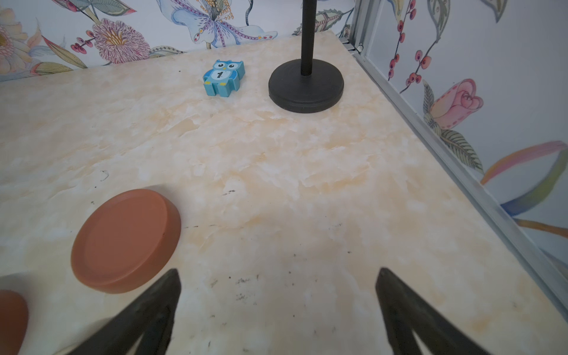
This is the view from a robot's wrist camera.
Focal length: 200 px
**Which one is more in the foreground, the point at 168,181 or the brown lid near 125,239?**
The closer one is the brown lid near 125,239.

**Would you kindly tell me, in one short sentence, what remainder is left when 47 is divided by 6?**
Dividing 47 by 6 leaves a remainder of 5.

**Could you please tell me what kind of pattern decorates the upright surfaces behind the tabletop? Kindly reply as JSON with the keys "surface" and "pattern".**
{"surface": "wall", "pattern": "colourful flowers and leaves on a pale background"}

**Tell me how much more distant the point at 383,83 is than the point at 79,263.**
by 21.6 centimetres

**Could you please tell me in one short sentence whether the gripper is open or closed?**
The gripper is open, with its two dark fingers spread apart.

**I'm checking: the point at 404,37 further than 80 centimetres from the camera?**
No

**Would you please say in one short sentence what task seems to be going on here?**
The gripper seems to be moving over a table to handle the objects on it, though the exact task isn't clear.

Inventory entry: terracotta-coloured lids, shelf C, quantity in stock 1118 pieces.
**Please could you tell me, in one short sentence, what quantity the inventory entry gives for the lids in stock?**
The inventory entry gives 1118 pieces in stock.

